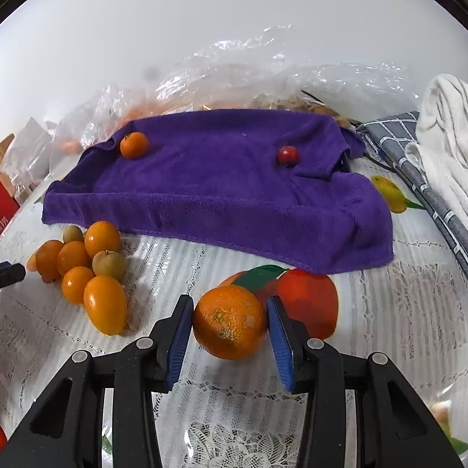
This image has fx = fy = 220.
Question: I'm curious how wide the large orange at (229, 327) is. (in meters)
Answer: 0.036 meters

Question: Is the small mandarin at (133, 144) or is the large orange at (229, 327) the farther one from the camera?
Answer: the small mandarin

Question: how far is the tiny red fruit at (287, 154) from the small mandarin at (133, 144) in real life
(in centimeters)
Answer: 20.1 centimeters

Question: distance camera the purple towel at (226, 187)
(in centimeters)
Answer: 20.6 centimeters

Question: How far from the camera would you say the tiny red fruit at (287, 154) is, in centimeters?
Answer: 20.7 centimeters

